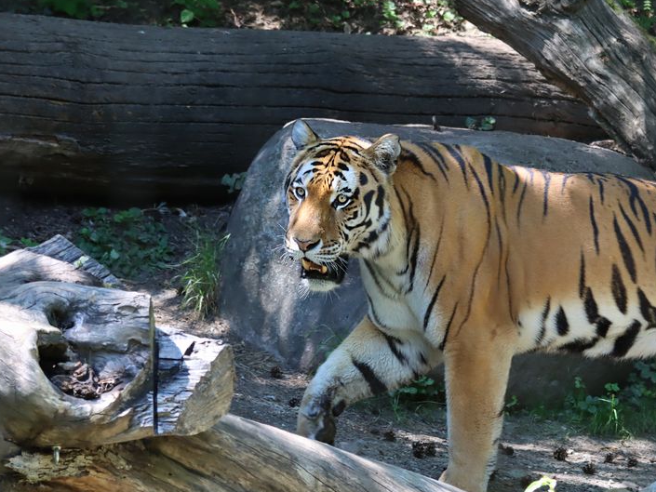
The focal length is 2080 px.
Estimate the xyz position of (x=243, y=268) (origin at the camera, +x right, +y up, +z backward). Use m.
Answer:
(-0.54, -0.14, -13.27)

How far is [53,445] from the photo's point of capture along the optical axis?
5.66m

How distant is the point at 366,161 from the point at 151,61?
623cm

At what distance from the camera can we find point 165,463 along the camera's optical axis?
6.05 m

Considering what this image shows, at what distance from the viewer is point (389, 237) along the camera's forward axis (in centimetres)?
900

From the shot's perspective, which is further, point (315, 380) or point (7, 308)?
point (315, 380)

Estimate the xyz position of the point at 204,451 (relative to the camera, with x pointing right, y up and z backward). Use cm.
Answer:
(-37, -61, -614)

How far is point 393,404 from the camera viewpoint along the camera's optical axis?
1188 centimetres

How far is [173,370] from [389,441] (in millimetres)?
5133

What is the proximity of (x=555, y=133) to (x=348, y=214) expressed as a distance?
779 cm

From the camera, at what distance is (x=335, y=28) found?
63.4 ft

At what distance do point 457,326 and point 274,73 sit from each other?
21.9 ft

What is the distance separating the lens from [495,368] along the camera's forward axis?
8.93 metres

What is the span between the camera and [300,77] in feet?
50.5

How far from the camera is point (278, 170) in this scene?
1351cm

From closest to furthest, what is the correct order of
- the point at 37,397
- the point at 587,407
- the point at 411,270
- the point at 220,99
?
the point at 37,397, the point at 411,270, the point at 587,407, the point at 220,99

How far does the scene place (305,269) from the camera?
8.74 metres

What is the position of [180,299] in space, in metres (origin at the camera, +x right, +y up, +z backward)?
(-0.96, -0.35, -13.54)

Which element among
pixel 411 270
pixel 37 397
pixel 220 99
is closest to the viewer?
pixel 37 397

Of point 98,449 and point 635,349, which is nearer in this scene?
point 98,449

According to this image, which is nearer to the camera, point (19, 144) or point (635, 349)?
point (635, 349)

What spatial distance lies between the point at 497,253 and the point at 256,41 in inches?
268

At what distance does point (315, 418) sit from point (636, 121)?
4.56 meters
